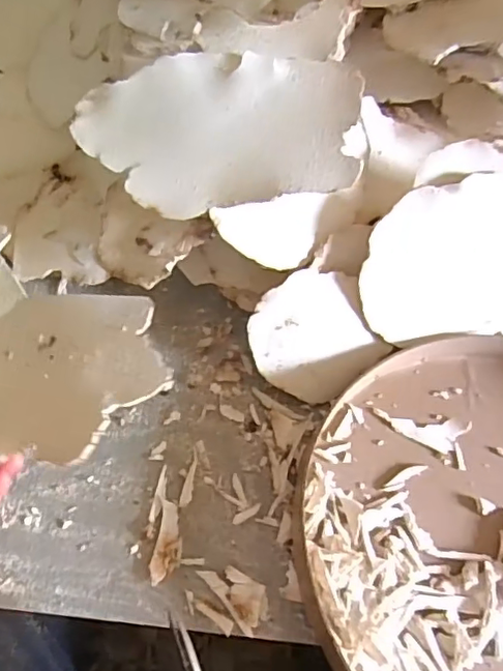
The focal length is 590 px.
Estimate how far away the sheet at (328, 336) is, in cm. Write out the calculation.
Endpoints: (255, 366), (357, 286)
Real span ≈ 10.3 cm
Span in the image = √((357 − 255)² + (366 − 286)²) = 130 px
Depth = focal length × real span ÷ span in the image = 590 × 10.3 ÷ 130 = 46.7 cm
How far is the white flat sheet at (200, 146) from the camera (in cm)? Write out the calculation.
Endpoints: (70, 129), (358, 121)
Real span ≈ 19.9 cm
Span in the image = √((358 − 70)² + (129 − 121)²) = 288 px
Depth = focal length × real span ÷ span in the image = 590 × 19.9 ÷ 288 = 40.8 cm
